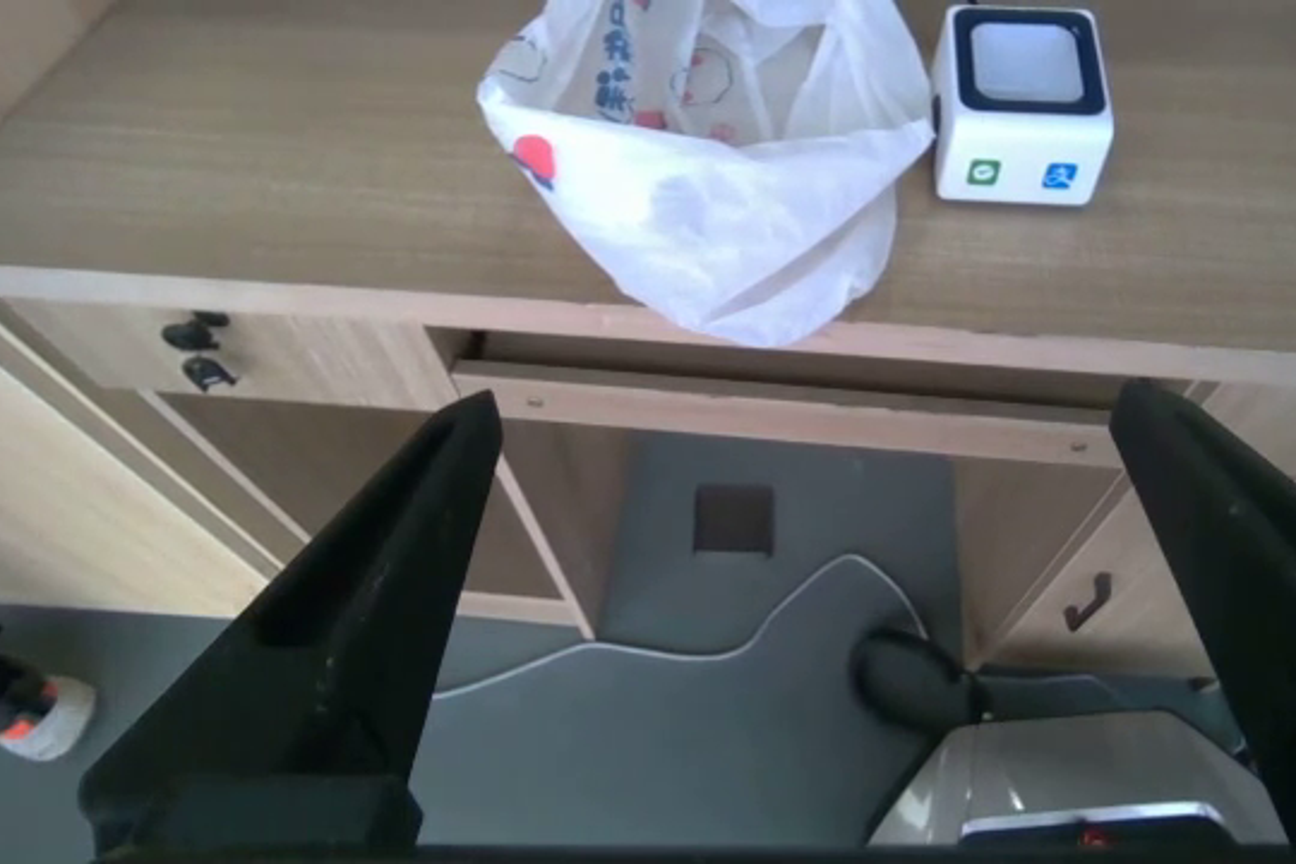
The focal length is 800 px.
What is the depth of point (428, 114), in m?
0.556
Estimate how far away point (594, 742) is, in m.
1.020
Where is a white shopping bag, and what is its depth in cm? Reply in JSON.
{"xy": [747, 123], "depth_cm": 54.6}
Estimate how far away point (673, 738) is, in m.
1.020
